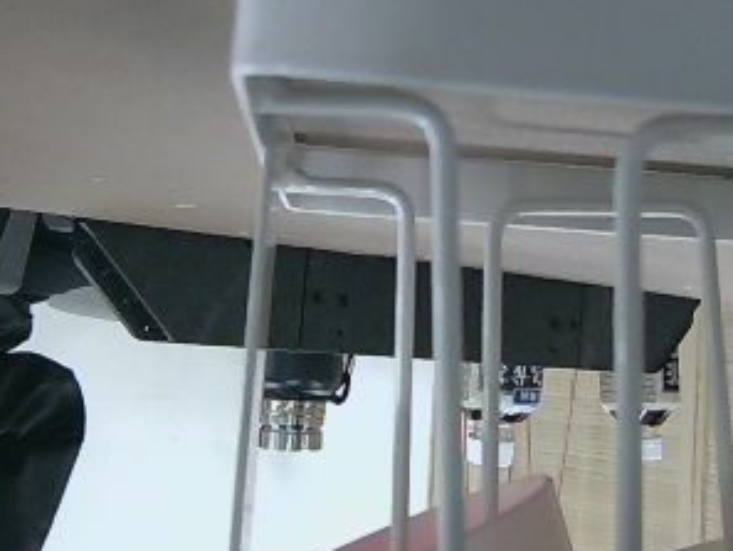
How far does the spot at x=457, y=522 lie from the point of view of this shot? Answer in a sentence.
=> The spot at x=457, y=522 lies at roughly 14.5 cm from the camera.
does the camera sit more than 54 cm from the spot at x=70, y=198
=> No.
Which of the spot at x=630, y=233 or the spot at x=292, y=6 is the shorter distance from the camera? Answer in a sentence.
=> Checking the spot at x=630, y=233 against the spot at x=292, y=6, the one with less depth is the spot at x=292, y=6.
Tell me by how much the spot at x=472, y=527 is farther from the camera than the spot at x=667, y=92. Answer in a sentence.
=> The difference in camera distance, the spot at x=472, y=527 minus the spot at x=667, y=92, is 8.3 cm.
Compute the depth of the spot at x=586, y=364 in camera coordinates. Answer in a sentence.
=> From where the picture was taken, the spot at x=586, y=364 is about 63.6 cm away.
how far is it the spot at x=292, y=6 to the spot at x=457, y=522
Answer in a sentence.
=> Between the spot at x=292, y=6 and the spot at x=457, y=522, the distance is 6.7 cm.
